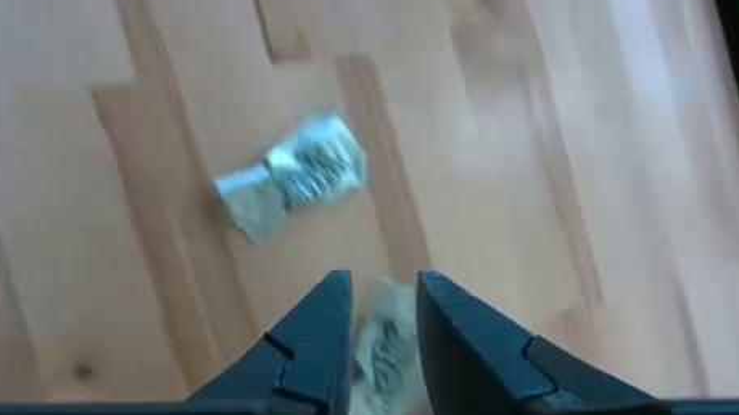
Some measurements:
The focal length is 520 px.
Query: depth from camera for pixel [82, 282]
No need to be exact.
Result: 13 cm.
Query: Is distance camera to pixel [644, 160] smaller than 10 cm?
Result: No.
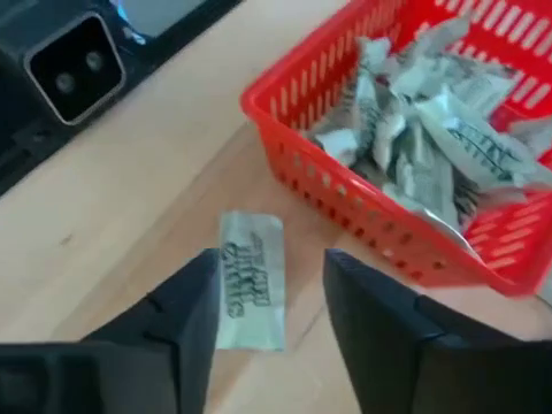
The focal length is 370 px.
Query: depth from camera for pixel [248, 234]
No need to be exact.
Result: 17 cm.
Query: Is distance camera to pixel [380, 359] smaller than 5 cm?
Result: No.
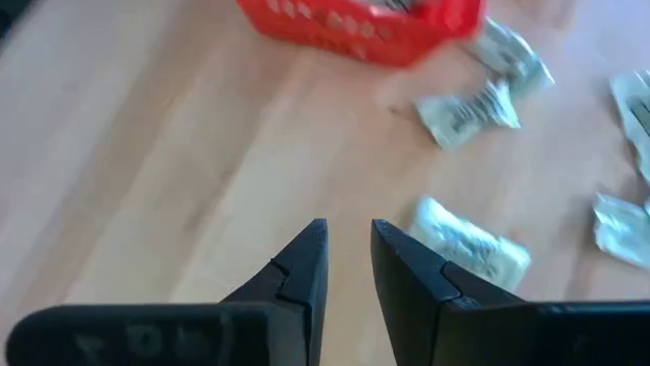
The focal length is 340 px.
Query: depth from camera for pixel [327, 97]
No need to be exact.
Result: 18 cm.
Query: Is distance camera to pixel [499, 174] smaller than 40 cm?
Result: Yes.
